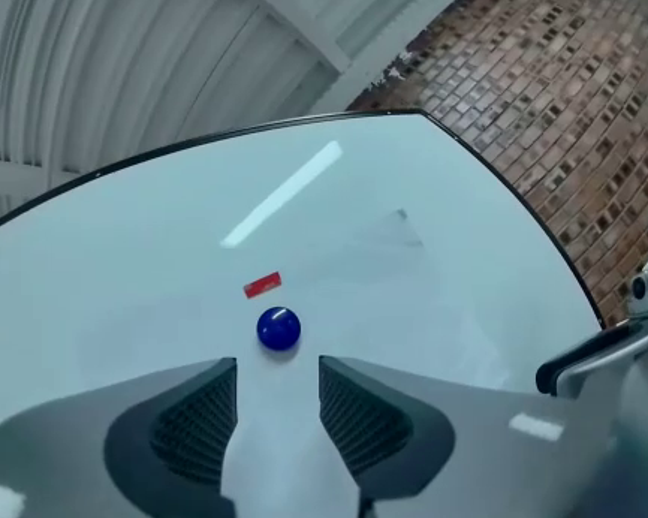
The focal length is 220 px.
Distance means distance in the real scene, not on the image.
Distance (the point at 107,150, the point at 282,389): 160.3 cm
Distance (the point at 428,394, the point at 328,270): 11.9 cm
Distance (the point at 452,389, the point at 392,125): 35.5 cm
the point at 282,389 distance to camera: 13.3 cm
the point at 107,150 depth (from camera): 86.5 cm
camera-to-point at 428,394 distance: 7.3 cm
viewer distance to the point at 328,270: 18.0 cm
the point at 392,125 depth (from camera): 31.7 cm
